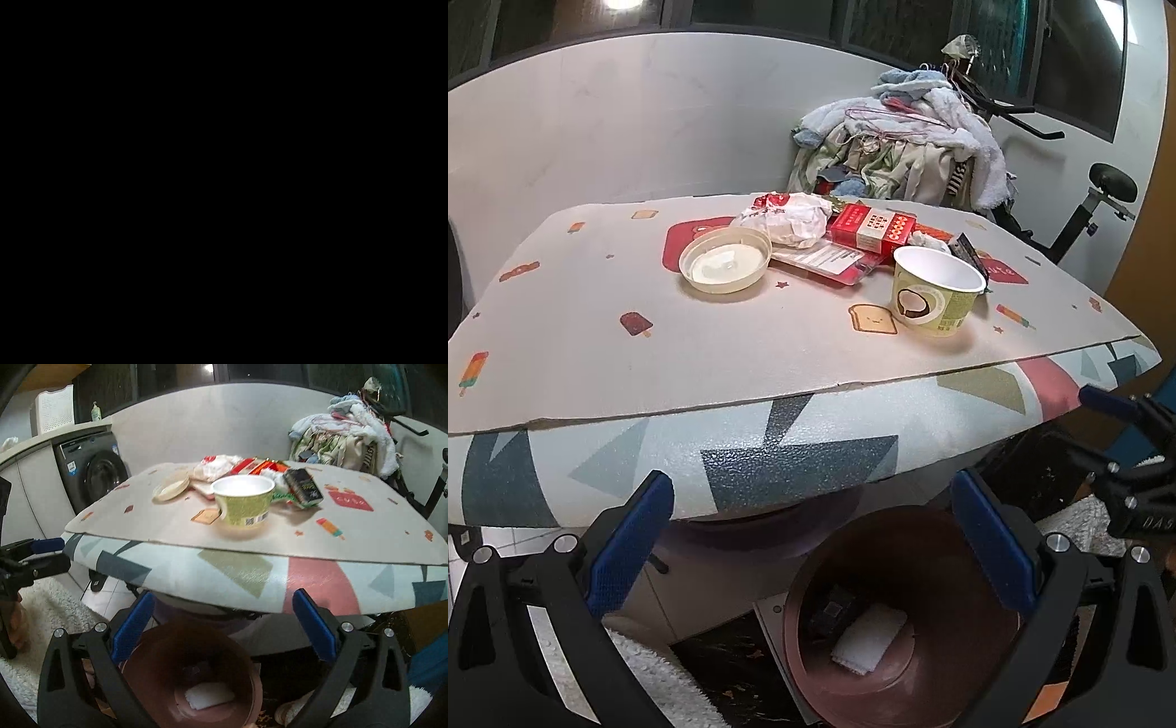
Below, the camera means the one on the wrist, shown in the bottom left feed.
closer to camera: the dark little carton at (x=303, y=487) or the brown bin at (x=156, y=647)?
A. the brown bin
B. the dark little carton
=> B
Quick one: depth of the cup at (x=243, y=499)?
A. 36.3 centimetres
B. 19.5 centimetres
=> B
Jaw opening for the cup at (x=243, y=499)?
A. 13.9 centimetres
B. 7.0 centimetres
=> B
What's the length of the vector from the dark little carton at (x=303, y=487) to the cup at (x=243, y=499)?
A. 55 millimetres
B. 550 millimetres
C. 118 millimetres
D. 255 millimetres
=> C
